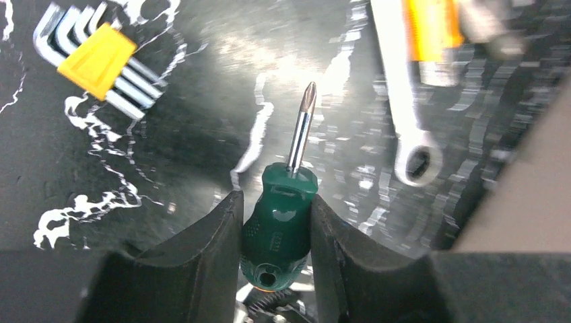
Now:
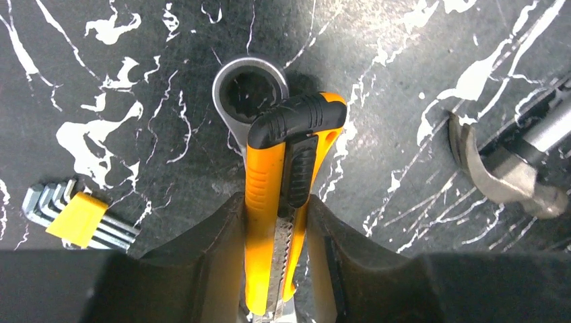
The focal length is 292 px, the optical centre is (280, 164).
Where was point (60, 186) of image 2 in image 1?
[88, 8]
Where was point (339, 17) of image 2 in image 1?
out of view
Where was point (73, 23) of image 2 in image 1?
out of view
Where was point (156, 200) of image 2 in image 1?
[191, 43]
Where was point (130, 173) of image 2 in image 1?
[170, 4]
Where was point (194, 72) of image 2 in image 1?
out of view
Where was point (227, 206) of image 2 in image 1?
on the gripper
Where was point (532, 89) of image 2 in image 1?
out of view
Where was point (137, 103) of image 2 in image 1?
out of view
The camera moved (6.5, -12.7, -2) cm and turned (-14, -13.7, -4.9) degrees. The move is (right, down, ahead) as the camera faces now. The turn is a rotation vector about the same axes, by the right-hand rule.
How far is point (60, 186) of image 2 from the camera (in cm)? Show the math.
In image 1: (88, 8)
Lens distortion: small
Without the rotation = (88, 8) rotated by (14, 13.7, 4.9) degrees = (169, -86)
Shift in y = -86 - 186 = -272 px
Pixels from centre = -86 - 164 = -250 px
Depth = (focal length × move down - pixels from centre × move ahead) / shift = (292 × (-12.7) - (-250) × (-2)) / (-272) = (-3708.4 - 500) / (-272) = -4208.4 / (-272) = 15.5 cm
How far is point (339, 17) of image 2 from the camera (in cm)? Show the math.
In image 1: out of view, so can't triangulate
Depth ≈ 11.5 cm
